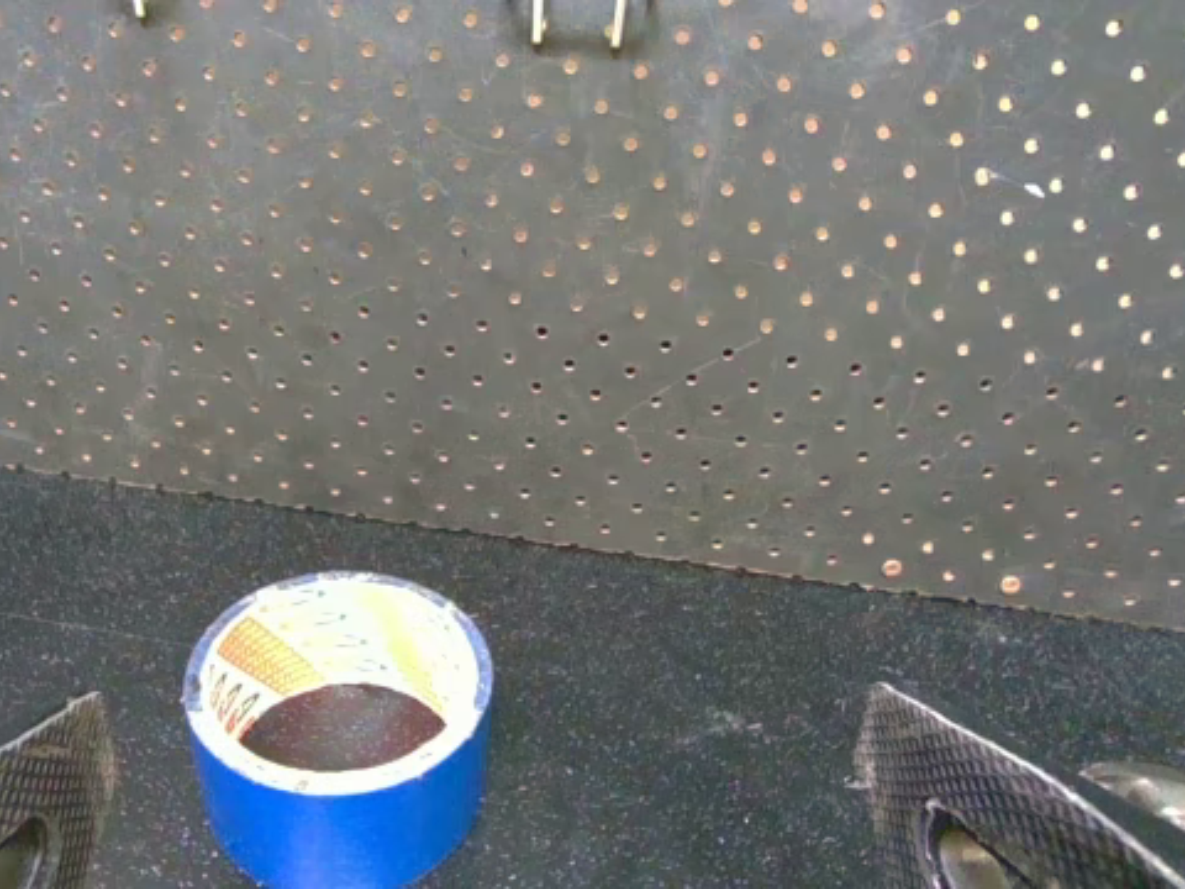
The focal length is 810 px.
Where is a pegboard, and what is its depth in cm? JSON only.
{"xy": [778, 295], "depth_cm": 32.0}
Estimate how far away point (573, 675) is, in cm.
31.5
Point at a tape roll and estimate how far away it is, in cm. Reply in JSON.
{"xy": [339, 791], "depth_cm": 20.5}
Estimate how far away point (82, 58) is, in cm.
32.2
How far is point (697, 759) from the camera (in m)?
0.284
